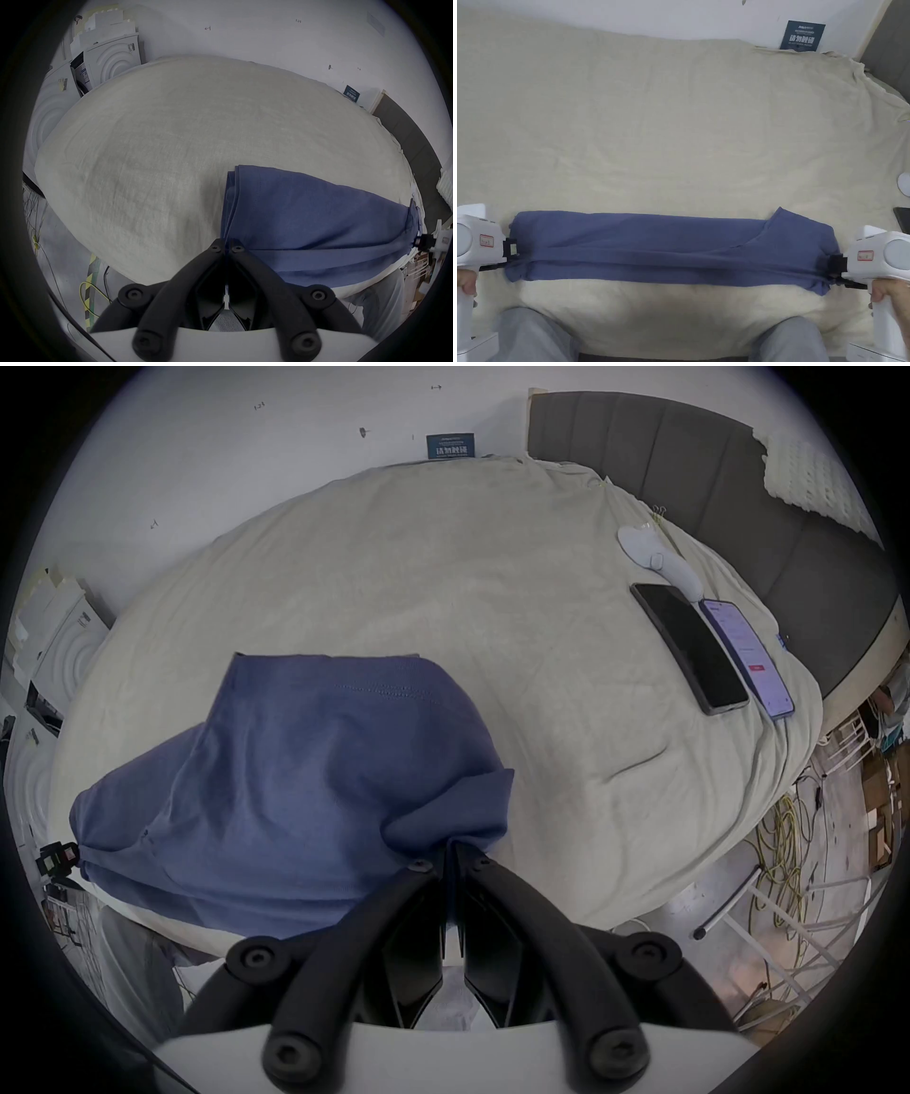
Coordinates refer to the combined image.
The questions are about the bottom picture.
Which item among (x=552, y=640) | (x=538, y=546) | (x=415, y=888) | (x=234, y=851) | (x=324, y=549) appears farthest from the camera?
(x=324, y=549)

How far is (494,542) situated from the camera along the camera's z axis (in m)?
0.245

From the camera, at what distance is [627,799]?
0.453 ft

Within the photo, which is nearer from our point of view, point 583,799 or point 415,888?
point 415,888

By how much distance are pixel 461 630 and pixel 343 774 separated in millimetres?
132

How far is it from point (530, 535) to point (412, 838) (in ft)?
1.071

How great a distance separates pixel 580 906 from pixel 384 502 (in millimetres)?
569

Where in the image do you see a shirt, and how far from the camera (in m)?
[445,816], 0.123 m

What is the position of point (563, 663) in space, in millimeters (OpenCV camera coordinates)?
(77, -47, 179)

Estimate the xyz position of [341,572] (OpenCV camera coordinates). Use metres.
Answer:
(-0.121, -0.169, 0.240)

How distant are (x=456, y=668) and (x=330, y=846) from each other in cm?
13.4

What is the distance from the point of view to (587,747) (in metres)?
0.153

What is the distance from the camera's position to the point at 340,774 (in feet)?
0.439

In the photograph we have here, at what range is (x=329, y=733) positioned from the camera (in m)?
0.142

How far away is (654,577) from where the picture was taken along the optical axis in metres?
0.229

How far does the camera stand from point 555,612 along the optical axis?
201mm

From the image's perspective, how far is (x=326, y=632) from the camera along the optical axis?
20.1 centimetres

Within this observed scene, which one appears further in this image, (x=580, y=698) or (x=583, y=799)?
(x=580, y=698)
